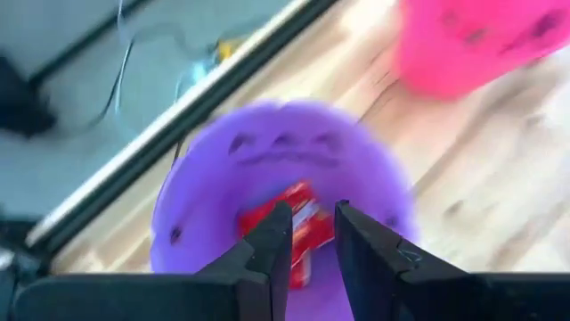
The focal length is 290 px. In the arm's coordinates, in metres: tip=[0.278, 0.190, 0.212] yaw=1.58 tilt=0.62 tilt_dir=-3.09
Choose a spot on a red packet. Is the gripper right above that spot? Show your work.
Red packet: at (313, 224)
Spot straight below the gripper: (304, 232)
Error right in the picture ≈ 0.010 m
Error up in the picture ≈ 0.008 m
Picture right, in the arm's axes = (cos(yaw), sin(yaw)) = (cos(1.58), sin(1.58)) = (-0.009, 1.000)
Picture up, in the arm's axes = (-sin(yaw), cos(yaw)) = (-1.000, -0.009)
Move = error right * picture right + error up * picture up = 0.010 * (-0.009, 1.000) + 0.008 * (-1.000, -0.009) = (-0.008, 0.010) m
Target = tip + move = (0.278, 0.190) + (-0.008, 0.010) = (0.270, 0.200) m
Length of the move = sqrt((-0.008)^2 + 0.010^2) = 0.013 m
Lined up (within 0.02 m)? 0.013 < 0.02, so yes
